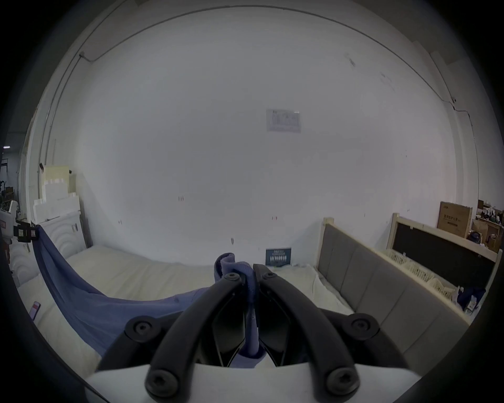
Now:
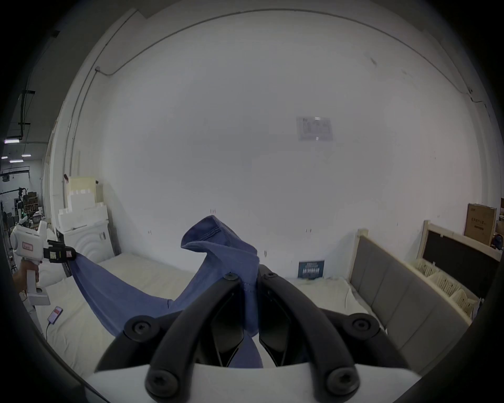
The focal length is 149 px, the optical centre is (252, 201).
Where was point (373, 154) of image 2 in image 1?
[341, 147]
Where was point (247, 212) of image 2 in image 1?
[214, 200]
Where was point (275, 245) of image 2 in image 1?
[241, 232]
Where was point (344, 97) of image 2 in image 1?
[315, 92]
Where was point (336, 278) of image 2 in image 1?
[303, 265]
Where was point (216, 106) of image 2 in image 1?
[189, 97]
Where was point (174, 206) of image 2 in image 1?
[145, 195]
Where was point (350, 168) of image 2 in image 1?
[316, 159]
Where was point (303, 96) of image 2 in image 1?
[274, 89]
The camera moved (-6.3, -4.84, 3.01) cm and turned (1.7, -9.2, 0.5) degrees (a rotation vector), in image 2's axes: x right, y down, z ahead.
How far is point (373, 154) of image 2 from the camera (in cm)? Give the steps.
In image 1: (341, 147)
Lens distortion: too large to triangulate
Estimated depth ≈ 77.6 cm
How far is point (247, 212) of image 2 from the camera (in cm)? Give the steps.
In image 1: (214, 200)
Lens distortion: small
With the camera's turn undone = (214, 200) rotated by (-1.7, 9.2, -0.5) degrees = (239, 205)
Parallax in x = 239 - 247 = -8 px, too small to triangulate
Estimated depth ≈ 94.8 cm
